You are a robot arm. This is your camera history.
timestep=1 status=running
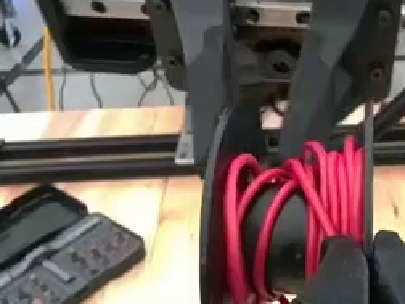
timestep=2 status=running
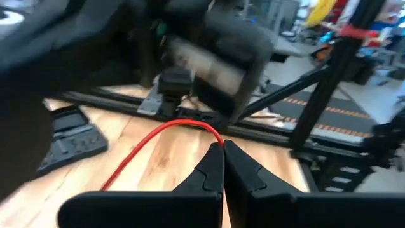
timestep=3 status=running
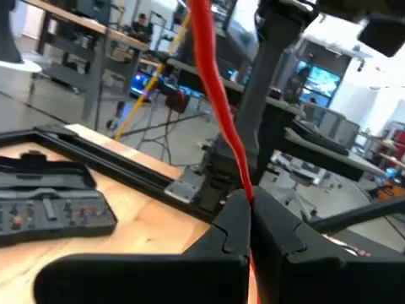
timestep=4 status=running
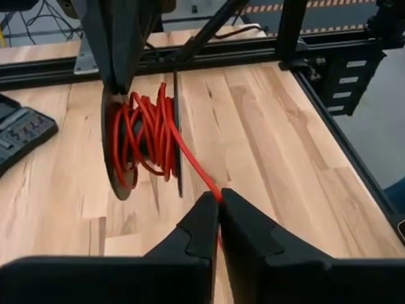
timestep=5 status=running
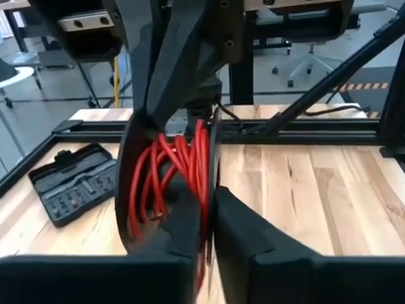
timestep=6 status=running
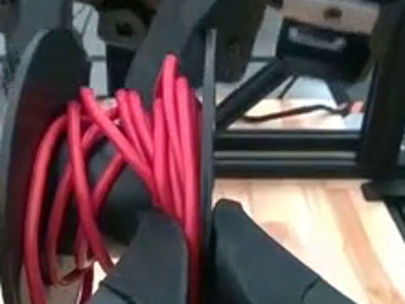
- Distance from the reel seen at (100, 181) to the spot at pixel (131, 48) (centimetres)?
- Roughly 10.1 centimeters.
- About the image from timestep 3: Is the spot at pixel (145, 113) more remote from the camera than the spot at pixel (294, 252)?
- Yes.
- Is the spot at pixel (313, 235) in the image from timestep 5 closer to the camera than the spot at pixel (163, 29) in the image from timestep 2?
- No.
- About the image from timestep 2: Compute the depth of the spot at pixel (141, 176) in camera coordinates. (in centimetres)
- Roughly 42.1 centimeters.
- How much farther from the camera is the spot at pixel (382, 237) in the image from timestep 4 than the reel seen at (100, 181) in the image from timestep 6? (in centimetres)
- 23.0 centimeters.
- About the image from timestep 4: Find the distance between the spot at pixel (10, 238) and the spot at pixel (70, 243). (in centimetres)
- Roughly 8.4 centimeters.
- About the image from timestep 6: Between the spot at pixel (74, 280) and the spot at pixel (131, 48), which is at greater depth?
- The spot at pixel (131, 48).
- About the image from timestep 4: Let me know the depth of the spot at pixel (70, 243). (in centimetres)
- Roughly 34.7 centimeters.
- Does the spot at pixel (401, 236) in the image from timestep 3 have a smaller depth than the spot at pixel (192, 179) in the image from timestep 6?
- No.
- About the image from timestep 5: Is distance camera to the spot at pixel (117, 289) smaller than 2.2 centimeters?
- No.
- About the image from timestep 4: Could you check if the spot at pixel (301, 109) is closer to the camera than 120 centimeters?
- Yes.
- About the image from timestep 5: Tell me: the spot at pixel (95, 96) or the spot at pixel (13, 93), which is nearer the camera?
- The spot at pixel (95, 96).
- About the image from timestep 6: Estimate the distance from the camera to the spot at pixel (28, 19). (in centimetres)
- Roughly 16.6 centimeters.
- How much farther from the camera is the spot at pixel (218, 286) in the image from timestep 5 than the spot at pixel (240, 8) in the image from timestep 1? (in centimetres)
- 14.6 centimeters.
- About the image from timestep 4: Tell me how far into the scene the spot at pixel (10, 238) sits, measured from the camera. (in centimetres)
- Roughly 35.2 centimeters.
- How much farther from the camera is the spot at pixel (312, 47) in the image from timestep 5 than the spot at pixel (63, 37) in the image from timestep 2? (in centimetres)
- 291.7 centimeters.
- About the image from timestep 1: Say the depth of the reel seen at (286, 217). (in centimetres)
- Roughly 12.0 centimeters.
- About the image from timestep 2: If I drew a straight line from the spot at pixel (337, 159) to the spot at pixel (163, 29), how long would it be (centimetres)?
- Roughly 66.1 centimeters.
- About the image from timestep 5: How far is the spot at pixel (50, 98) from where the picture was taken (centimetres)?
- Roughly 311.6 centimeters.
